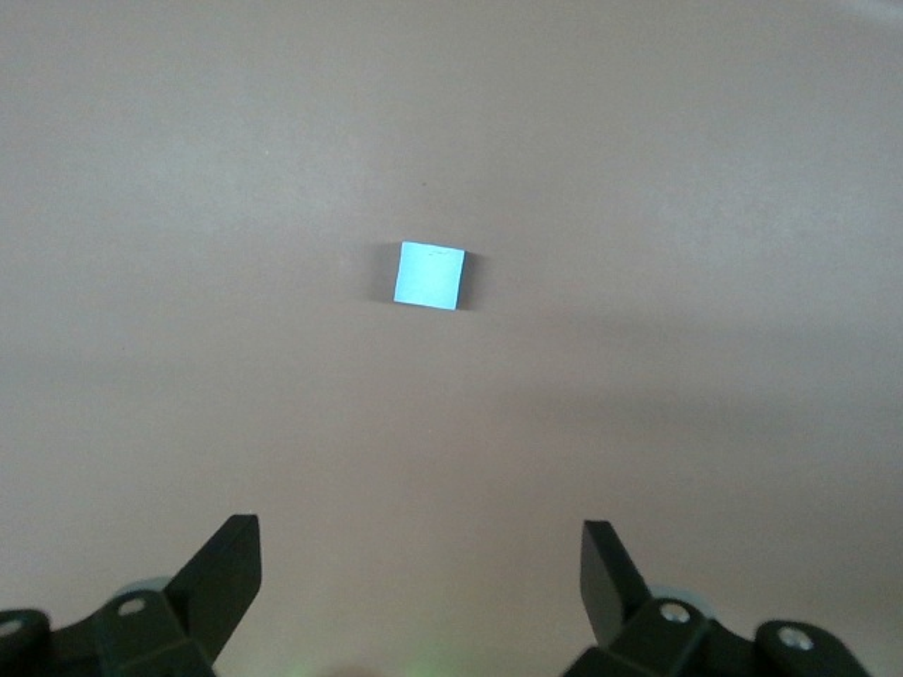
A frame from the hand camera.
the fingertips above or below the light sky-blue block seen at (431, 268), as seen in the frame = Below.
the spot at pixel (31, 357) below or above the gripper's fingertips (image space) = Above.
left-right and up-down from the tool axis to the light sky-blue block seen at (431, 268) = Left 15 mm, up 103 mm.
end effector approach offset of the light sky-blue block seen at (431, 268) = 383 mm.
